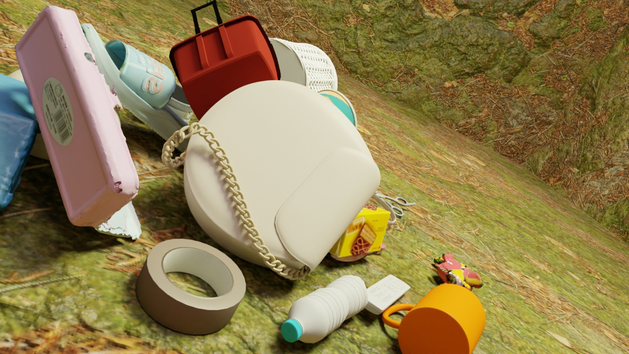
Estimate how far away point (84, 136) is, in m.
0.382
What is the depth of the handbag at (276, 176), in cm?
52.8
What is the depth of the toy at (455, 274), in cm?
73.4
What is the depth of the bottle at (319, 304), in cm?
46.9
